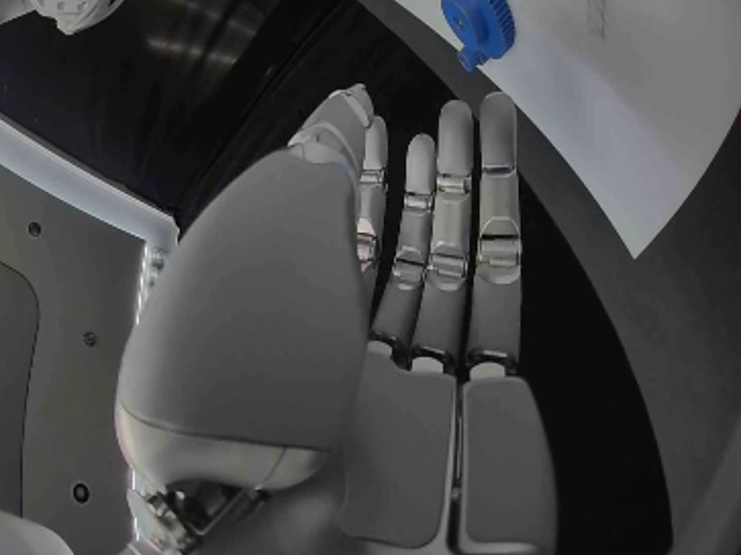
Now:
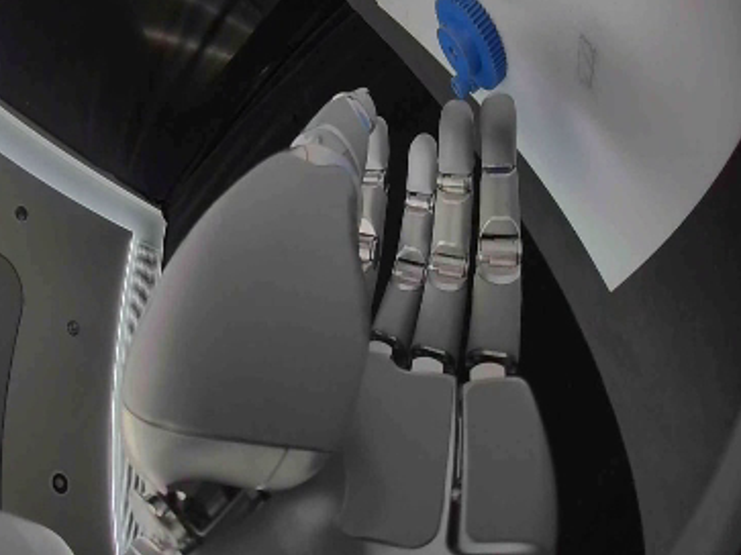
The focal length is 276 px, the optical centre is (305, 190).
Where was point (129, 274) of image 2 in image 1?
[143, 282]
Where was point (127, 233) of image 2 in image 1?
[140, 242]
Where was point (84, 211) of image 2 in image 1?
[97, 223]
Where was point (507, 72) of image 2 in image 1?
[515, 36]
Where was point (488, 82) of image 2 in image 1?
[497, 50]
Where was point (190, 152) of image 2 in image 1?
[200, 157]
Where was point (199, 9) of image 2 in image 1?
[201, 15]
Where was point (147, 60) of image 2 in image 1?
[152, 69]
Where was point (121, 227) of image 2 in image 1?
[134, 236]
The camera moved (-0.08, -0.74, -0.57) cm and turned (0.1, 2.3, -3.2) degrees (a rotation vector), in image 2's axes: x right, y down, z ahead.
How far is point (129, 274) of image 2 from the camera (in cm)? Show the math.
In image 1: (143, 282)
Lens distortion: too large to triangulate
Depth ≈ 124.0 cm
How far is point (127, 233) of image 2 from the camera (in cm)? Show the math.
In image 1: (140, 242)
Lens distortion: too large to triangulate
Depth ≈ 130.2 cm
